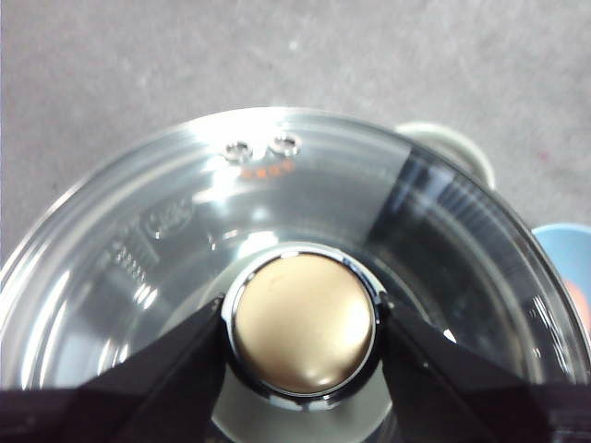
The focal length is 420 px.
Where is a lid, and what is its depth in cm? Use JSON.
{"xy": [157, 234], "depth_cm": 21.1}
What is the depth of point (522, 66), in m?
0.439
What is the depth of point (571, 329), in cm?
17.5
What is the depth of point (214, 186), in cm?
21.5
